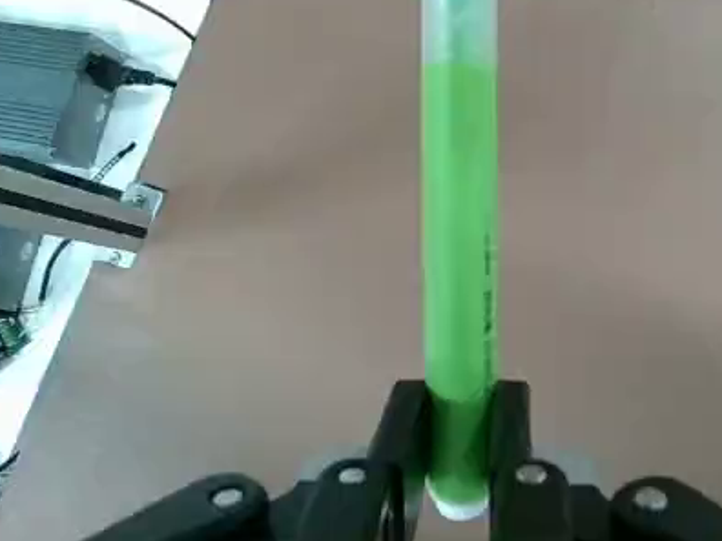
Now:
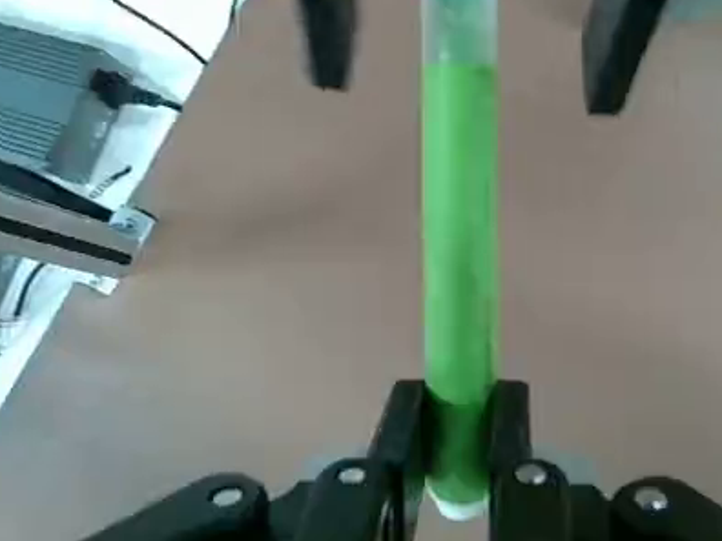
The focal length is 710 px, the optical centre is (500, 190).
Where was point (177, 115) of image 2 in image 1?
[172, 92]
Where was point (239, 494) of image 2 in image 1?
on the gripper
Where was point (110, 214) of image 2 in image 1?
[119, 193]
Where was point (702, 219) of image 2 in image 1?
[690, 128]
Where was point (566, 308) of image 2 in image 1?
[569, 227]
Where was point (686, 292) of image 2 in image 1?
[682, 198]
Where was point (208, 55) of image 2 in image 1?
[195, 30]
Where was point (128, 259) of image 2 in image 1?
[143, 232]
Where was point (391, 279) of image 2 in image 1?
[399, 220]
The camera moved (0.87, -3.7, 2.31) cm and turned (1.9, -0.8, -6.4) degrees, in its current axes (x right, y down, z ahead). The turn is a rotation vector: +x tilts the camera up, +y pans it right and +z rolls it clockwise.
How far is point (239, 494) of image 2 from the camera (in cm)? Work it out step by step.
Same point in image 1: it moves with the camera, so can't triangulate
Depth by eye ≈ 10.3 cm
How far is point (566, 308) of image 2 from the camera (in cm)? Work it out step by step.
Same point in image 1: (569, 227)
Lens distortion: small
Corrected for the turn = (569, 227) rotated by (-1.9, 0.8, 6.4) degrees = (573, 259)
Parallax in y = 259 - 308 = -49 px
Pixels from centre = 259 - 190 = 69 px
Depth = (focal length × move down - pixels from centre × move ahead) / parallax = (710 × (-3.7) - 69 × 2.31) / (-49) = (-2627 - 159.39) / (-49) = -2786.39 / (-49) = 56.9 cm
